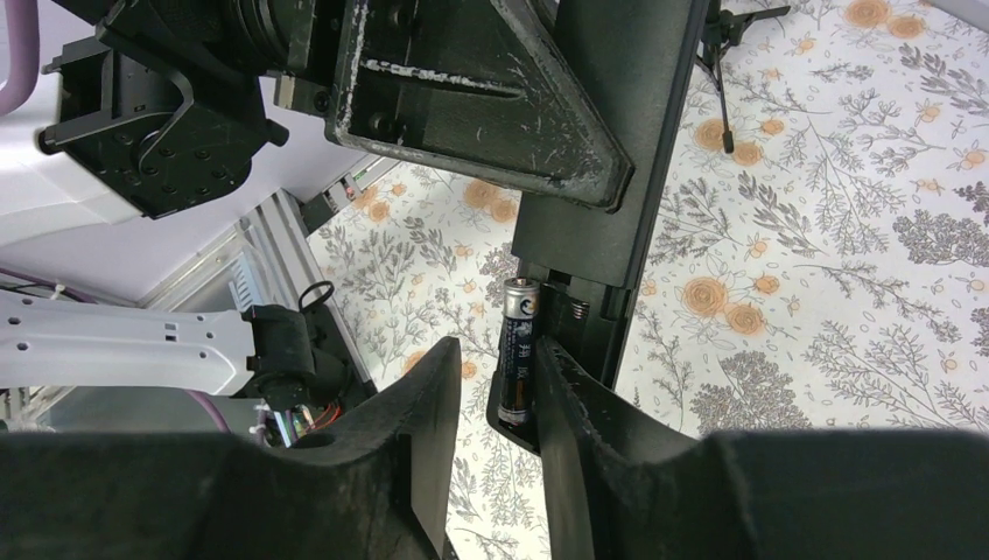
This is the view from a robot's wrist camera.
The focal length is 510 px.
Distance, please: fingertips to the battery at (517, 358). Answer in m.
Approximately 0.009m.
